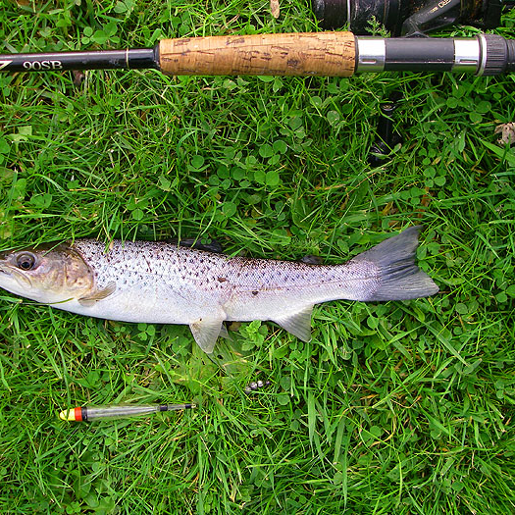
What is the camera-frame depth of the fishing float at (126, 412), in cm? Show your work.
Edges: (59, 414), (191, 408)
Physical size parallel to the image plane ≈ 9.6 cm
Size in pixels = √((191 - 59)² + (414 - 408)²) = 132 px
Focal length ≈ 750 px
Depth = focal length × physical size / size in pixels = 750 × 9.6 / 132 = 54.5 cm
